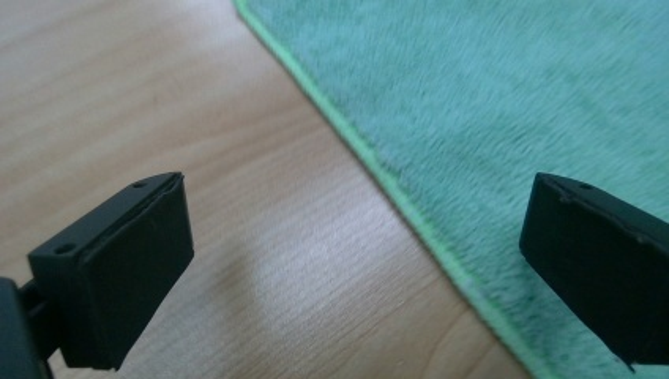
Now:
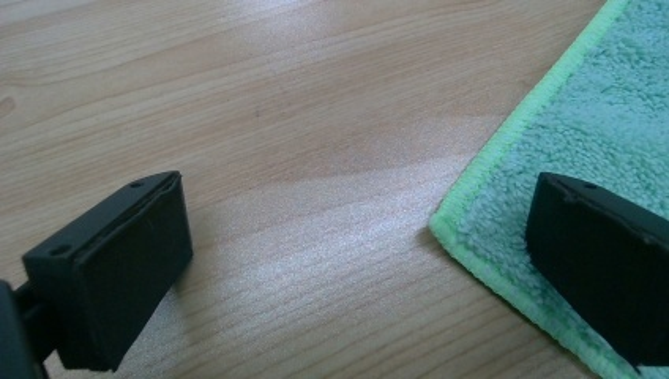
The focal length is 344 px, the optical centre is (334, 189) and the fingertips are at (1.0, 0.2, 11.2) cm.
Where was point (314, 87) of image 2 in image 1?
[200, 73]
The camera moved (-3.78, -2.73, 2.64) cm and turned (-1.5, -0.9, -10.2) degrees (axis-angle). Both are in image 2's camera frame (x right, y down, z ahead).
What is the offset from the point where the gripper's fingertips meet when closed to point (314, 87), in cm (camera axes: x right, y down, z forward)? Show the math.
Same point in image 1: (200, 73)
Lens distortion: small
Corrected for the turn = (200, 73) rotated by (1.5, 0.9, 10.2) degrees = (228, 42)
Parallax in x = 228 - 314 = -86 px
Pixels from centre = 228 - 334 = -106 px
Depth = (focal length · move right - pixels from centre · move ahead) / parallax = (344 · (-3.78) - (-106) · 2.64) / (-86) = (-1300.32 - (-279.84)) / (-86) = -1020.48 / (-86) = 11.9 cm
Right of the camera = (x - centre x) · depth / focal length = (314 - 334) · 11.9 / 344 = -0.7 cm
Down from the camera = (y - centre y) · depth / focal length = (87 - 189) · 11.9 / 344 = -3.5 cm
Offset = (right, down, depth) - fingertips = (-0.7, -3.5, 11.9) - (1.0, 0.2, 11.2) = (-1.7, -3.7, 0.7) cm
Would closing now pinch that exact spot? no
